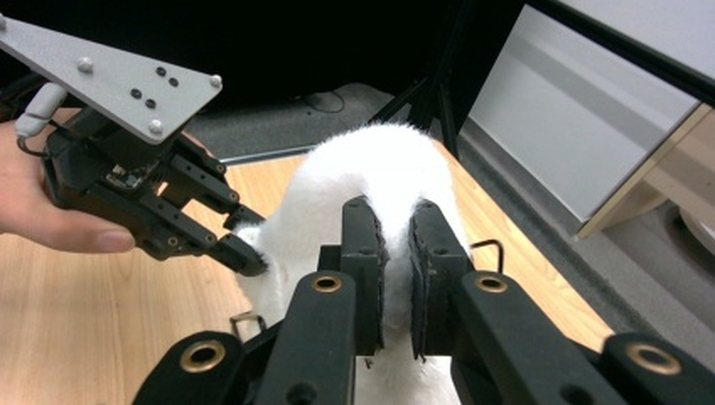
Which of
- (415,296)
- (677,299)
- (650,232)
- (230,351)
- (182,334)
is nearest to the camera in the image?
(230,351)

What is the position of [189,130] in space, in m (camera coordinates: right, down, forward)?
(-0.660, -0.281, 1.442)

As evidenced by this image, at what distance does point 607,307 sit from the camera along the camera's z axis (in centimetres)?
119.4

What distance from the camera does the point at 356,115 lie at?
174.1 cm

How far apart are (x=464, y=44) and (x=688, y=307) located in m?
1.21

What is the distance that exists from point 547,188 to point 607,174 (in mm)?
236

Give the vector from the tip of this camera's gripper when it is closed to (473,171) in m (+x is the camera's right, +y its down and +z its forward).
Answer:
(0.506, -0.143, 1.513)

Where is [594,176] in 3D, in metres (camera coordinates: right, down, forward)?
(0.841, -0.091, 1.290)

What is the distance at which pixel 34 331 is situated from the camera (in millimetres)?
309

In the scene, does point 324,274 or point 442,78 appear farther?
point 442,78

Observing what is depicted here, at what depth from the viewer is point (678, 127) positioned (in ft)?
3.47

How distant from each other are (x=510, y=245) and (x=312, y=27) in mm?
1192

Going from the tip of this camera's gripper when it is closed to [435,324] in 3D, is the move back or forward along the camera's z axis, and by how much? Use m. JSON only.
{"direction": "back", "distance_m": 0.032}

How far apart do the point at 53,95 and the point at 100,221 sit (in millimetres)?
65

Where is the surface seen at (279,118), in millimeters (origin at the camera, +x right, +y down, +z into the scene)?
(-341, -364, 1606)

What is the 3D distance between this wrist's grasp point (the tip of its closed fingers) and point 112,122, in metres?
0.14

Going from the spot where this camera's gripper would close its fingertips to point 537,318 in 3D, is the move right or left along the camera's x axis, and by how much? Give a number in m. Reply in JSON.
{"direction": "right", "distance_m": 0.021}

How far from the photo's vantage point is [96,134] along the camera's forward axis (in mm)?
169

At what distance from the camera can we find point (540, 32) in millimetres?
1320

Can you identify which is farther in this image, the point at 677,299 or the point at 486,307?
the point at 677,299

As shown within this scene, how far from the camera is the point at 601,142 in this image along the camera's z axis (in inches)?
48.90

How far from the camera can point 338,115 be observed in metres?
1.71

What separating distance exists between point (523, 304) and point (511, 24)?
1.39 meters

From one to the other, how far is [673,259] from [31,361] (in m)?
1.88

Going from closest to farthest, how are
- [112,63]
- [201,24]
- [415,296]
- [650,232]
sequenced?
1. [415,296]
2. [112,63]
3. [201,24]
4. [650,232]

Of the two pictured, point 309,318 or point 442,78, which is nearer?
point 309,318

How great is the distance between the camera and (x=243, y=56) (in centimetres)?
133.0
